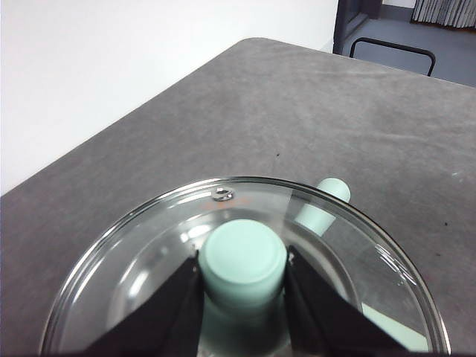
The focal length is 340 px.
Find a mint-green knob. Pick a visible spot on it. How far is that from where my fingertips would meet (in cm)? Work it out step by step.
Where the fingertips would meet: pixel (246, 260), depth: about 12.3 cm
Mint-green knob: pixel (242, 256), depth: about 11.0 cm
Forward = object depth - fingertip depth = 11.0 - 12.3 = -1.3 cm
Right of the fingertips: about -0.2 cm
Down from the fingertips: about -0.4 cm
Total distance = sqrt(forward^2 + right^2 + down^2) = sqrt((-1.3)^2 + (-0.2)^2 + (-0.4)^2) = 1.4 cm
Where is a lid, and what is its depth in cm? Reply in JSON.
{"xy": [141, 251], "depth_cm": 18.0}
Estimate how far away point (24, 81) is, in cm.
44.6
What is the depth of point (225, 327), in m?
0.11
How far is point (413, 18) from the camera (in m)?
2.78
